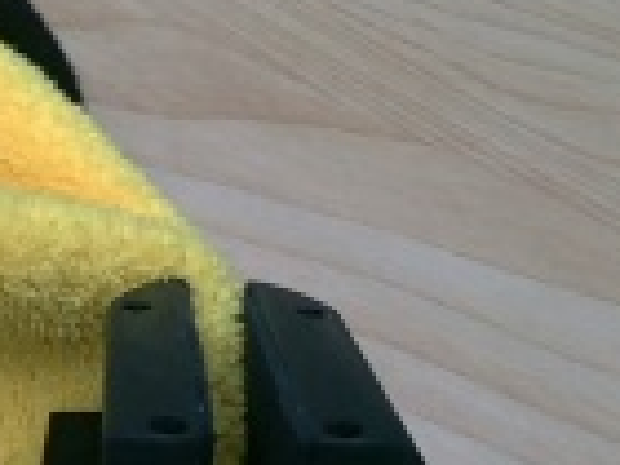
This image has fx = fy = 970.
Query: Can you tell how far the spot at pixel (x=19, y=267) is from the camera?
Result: 10.3 centimeters
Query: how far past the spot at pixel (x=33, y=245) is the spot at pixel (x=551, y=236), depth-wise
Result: 6.9 centimeters
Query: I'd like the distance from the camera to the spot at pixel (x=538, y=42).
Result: 20.4 centimeters
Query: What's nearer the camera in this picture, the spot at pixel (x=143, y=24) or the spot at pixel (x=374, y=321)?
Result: the spot at pixel (x=374, y=321)
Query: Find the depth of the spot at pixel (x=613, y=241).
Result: 17.5 centimeters
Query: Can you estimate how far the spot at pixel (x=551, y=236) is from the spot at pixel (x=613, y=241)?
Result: 1.1 centimeters
